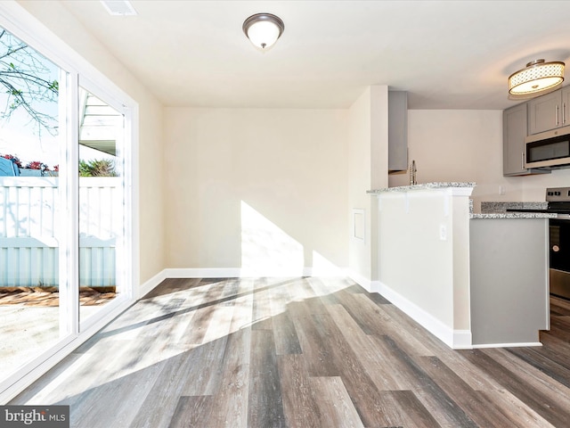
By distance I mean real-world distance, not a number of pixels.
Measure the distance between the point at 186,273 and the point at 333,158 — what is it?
109 inches

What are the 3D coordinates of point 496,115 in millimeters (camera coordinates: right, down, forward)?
(3208, -1492, 4605)

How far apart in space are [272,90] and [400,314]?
9.61 feet

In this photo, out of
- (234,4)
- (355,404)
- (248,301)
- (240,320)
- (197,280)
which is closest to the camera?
(355,404)

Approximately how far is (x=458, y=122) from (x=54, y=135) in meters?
4.97

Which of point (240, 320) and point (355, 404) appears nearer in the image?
point (355, 404)

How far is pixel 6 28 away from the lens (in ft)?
5.61

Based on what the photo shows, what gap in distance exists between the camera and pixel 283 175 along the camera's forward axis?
452 centimetres

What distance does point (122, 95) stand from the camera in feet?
10.2

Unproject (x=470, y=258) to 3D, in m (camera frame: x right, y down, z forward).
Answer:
(1.38, 0.33, 2.25)

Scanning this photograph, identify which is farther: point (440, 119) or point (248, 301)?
point (440, 119)

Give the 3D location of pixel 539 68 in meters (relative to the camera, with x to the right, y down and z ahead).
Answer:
(2.39, -1.37, 2.85)

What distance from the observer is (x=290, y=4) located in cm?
217

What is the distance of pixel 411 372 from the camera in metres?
1.92

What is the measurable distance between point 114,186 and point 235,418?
2562mm

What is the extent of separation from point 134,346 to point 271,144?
10.3 feet

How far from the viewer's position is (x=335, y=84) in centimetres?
361

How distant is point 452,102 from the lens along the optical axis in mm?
4258

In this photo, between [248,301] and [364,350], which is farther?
[248,301]

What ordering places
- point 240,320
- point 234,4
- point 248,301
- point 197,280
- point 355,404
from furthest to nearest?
1. point 197,280
2. point 248,301
3. point 240,320
4. point 234,4
5. point 355,404

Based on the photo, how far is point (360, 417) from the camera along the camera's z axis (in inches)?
59.4

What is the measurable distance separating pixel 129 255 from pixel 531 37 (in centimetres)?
439

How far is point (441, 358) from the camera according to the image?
210cm
